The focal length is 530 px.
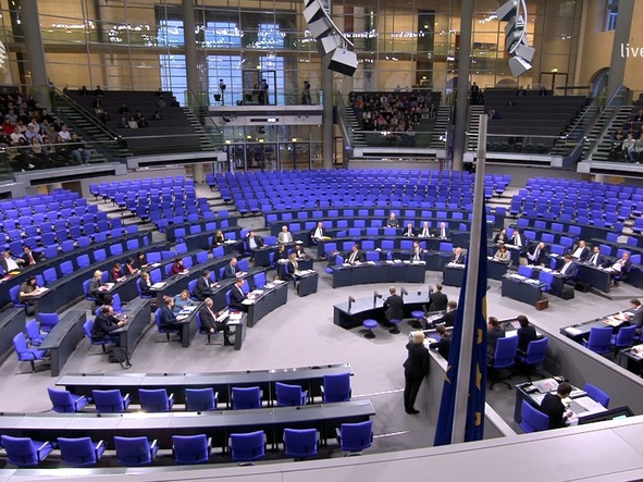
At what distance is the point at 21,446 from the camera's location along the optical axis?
6678 mm

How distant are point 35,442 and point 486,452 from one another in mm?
6396

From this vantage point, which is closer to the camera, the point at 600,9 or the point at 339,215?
the point at 339,215

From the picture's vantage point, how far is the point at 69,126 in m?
24.9

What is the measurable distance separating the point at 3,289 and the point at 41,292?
1020mm

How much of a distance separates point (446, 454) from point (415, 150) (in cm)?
2703

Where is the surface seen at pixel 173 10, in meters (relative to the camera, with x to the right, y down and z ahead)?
(-8.71, -13.60, 31.42)

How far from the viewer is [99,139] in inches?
958

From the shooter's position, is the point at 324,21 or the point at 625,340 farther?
the point at 324,21

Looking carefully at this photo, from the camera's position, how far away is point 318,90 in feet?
109

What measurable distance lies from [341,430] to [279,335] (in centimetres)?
505

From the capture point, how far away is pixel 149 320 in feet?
40.6

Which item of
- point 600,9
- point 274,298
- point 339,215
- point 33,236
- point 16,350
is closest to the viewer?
point 16,350

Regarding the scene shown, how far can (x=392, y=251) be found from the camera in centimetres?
1602

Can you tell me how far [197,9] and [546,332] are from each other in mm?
29691

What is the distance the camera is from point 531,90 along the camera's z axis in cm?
3305

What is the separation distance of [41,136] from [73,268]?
1010 centimetres

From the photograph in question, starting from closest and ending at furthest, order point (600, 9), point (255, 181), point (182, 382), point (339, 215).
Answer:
1. point (182, 382)
2. point (339, 215)
3. point (255, 181)
4. point (600, 9)

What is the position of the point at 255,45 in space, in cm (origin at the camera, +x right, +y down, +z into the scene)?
(-411, -1216, 3295)

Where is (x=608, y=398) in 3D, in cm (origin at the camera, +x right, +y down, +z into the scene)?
(402, 221, 727)

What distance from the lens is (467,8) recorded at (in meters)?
30.3

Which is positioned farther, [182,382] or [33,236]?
[33,236]

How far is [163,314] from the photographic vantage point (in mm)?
11175
